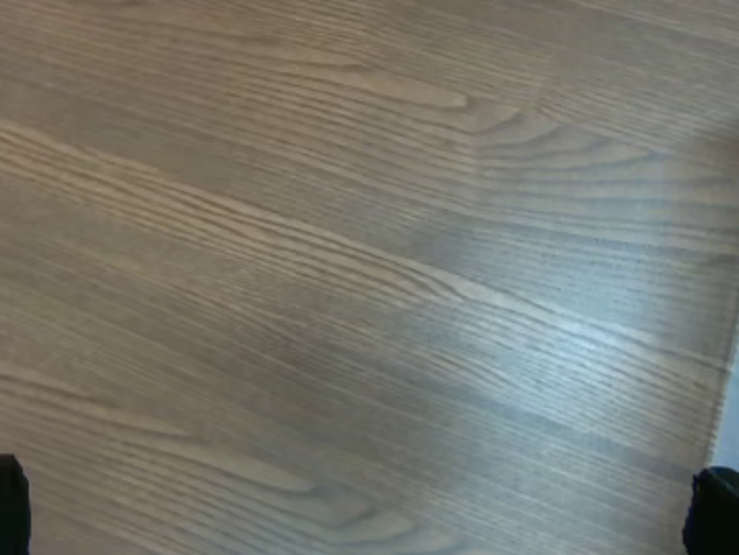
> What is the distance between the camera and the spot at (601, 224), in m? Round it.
That's 0.45 m.
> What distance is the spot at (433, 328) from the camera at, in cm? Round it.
Depth: 45 cm.
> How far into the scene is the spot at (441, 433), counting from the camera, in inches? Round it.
18 in.
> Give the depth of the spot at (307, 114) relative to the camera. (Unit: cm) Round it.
That's 48 cm.
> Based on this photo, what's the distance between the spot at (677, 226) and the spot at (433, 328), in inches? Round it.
Roughly 7 in.
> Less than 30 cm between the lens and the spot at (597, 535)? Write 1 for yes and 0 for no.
0
